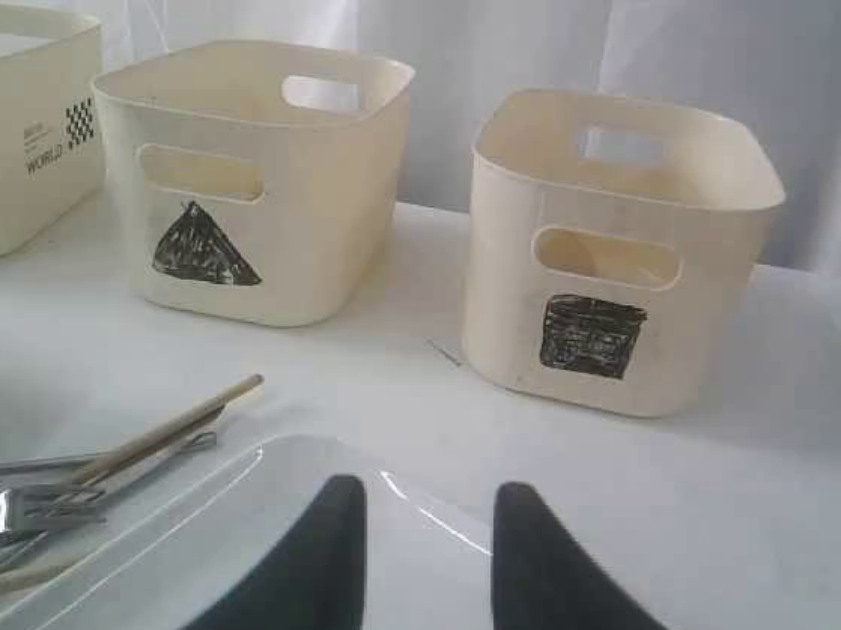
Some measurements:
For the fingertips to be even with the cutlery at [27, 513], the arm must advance 17.8 cm.
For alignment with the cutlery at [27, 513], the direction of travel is left.
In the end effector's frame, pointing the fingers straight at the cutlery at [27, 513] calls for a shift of 17.3 cm to the left and 11.4 cm down.
